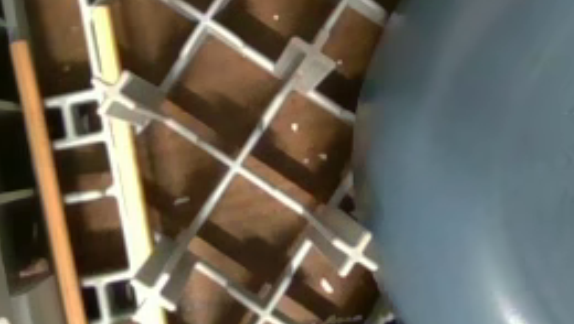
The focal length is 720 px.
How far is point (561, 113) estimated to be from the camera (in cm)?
18.2

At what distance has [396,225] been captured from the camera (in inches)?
8.16

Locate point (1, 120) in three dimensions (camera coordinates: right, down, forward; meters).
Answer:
(-0.102, -0.015, 0.248)

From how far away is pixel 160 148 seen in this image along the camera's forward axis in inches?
10.81

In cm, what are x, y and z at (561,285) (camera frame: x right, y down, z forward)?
(6.8, 3.1, 18.6)

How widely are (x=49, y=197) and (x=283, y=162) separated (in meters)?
0.088

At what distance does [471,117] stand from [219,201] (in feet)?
0.384

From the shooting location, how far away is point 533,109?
0.183 metres

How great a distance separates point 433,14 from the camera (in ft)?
0.665

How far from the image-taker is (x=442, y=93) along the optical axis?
0.195m

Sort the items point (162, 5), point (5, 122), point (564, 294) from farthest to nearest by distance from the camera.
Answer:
1. point (162, 5)
2. point (5, 122)
3. point (564, 294)

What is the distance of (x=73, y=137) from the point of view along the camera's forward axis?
25.9 centimetres

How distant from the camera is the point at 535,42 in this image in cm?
18.3

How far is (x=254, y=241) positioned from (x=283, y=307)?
0.027 meters

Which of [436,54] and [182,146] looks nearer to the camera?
[436,54]

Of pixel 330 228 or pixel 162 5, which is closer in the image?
pixel 330 228

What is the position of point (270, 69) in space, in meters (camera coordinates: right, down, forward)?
(-0.006, -0.035, 0.266)

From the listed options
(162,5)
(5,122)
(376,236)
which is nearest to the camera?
(376,236)

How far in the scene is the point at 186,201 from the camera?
276 millimetres

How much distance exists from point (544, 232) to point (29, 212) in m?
0.173

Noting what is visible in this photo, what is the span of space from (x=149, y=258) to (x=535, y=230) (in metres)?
0.130

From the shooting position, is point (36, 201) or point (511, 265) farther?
point (36, 201)
